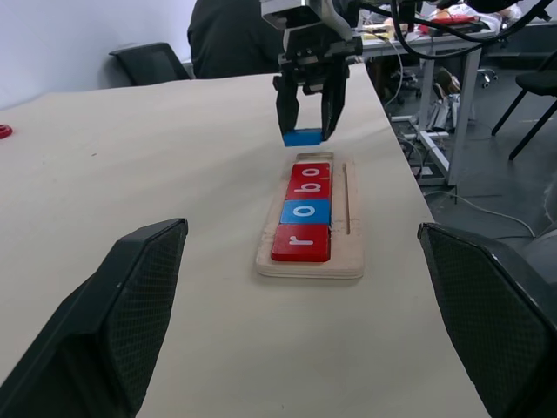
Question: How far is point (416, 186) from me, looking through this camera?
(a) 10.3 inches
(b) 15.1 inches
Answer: (a)

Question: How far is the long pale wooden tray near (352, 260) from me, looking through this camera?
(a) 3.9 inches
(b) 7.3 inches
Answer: (b)

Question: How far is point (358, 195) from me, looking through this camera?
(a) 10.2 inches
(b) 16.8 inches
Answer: (a)

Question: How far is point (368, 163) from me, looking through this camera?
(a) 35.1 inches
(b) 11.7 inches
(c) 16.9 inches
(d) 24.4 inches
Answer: (b)

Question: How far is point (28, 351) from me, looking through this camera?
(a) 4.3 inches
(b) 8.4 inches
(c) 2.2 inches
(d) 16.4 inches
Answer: (c)

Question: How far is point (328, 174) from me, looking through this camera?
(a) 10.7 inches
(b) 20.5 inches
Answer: (a)

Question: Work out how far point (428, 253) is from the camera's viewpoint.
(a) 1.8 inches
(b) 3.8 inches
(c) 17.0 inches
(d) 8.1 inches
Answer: (b)

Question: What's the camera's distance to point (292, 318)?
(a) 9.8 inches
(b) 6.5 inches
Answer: (b)

